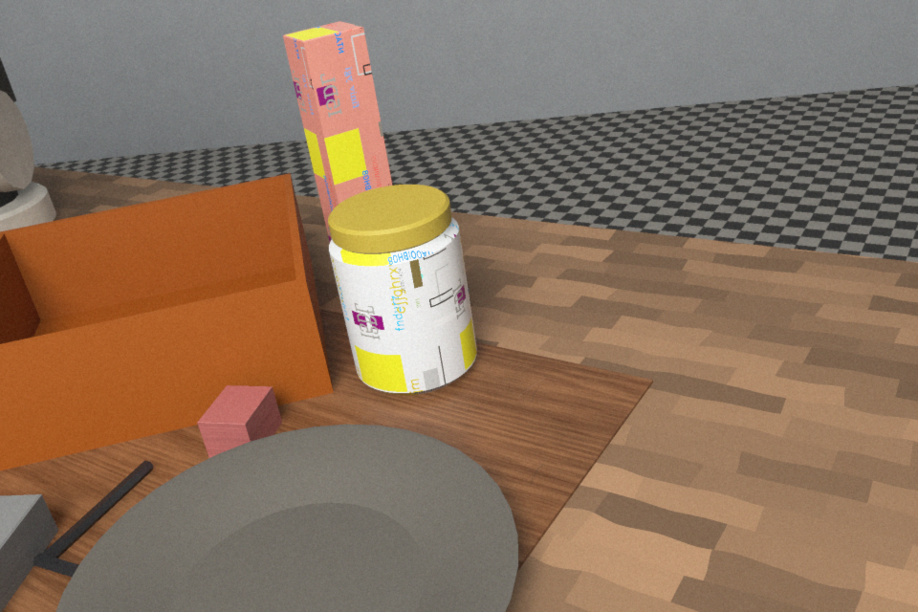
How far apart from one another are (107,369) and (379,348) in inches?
6.46

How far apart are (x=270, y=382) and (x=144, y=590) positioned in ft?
0.54

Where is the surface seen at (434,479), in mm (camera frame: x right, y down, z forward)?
(-13, 91, 457)

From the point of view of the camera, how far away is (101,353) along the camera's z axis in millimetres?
523

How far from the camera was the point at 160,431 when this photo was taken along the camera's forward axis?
0.56m

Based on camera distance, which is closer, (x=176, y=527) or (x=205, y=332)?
(x=176, y=527)

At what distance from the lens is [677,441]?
48.3 cm

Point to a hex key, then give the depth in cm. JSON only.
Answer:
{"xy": [87, 523], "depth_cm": 48.0}

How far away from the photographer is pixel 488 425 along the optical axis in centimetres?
51.6

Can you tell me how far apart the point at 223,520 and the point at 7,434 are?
17.0 cm

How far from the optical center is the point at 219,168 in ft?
10.69

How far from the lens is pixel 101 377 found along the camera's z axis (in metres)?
0.53

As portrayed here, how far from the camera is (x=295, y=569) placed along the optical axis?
16.86 inches

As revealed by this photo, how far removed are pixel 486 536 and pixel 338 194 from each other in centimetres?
30.0

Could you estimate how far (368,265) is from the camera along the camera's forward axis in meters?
0.51

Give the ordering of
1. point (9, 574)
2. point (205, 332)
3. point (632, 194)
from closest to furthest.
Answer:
point (9, 574)
point (205, 332)
point (632, 194)

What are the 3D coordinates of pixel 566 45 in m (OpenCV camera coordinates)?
(0.384, -0.929, 3.119)

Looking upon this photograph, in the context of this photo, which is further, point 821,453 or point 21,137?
point 21,137
